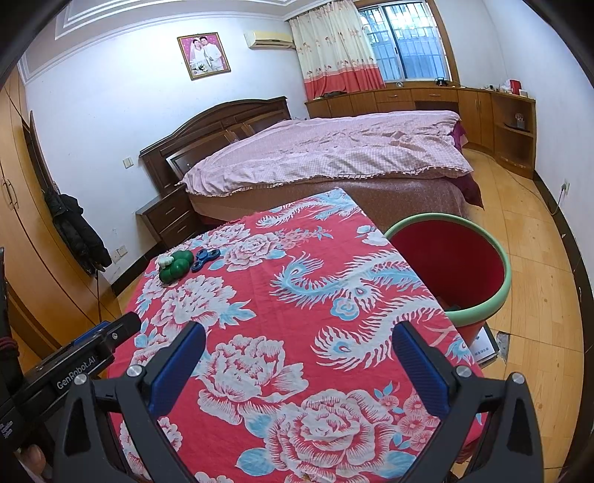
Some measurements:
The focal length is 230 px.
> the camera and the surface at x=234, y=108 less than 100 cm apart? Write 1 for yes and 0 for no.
0
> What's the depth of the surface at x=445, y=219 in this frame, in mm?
Roughly 369 mm
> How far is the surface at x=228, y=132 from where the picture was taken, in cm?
Roughly 213.8 cm
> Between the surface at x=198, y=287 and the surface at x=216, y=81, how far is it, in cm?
Roughly 265.4 cm
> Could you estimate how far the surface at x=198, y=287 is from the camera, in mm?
Roughly 394 mm
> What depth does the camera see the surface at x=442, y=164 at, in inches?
Roughly 23.7 in
